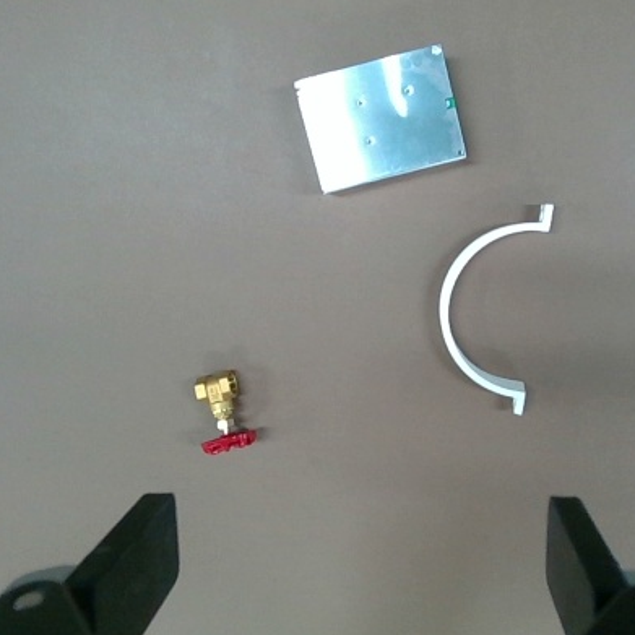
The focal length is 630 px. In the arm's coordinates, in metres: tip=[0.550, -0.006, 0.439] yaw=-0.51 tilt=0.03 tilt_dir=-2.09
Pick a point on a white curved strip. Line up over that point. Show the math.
White curved strip: pixel (505, 387)
Where the gripper would land: (391, 301)
Error right in the picture ≈ 0.107 m
Error up in the picture ≈ -0.081 m
Picture right, in the arm's axes = (cos(yaw), sin(yaw)) = (cos(-0.51), sin(-0.51)) = (0.873, -0.488)
Picture up, in the arm's axes = (-sin(yaw), cos(yaw)) = (0.488, 0.873)
Move = error right · picture right + error up · picture up = 0.107 · (0.873, -0.488) + (-0.081) · (0.488, 0.873) = (0.054, -0.123) m
New position = tip + move = (0.550, -0.006) + (0.054, -0.123) = (0.604, -0.129) m
Length of the move = √(0.054² + (-0.123)²) = 0.134 m
Lined up already (within 0.02 m)? 0.134 ≥ 0.02, so no
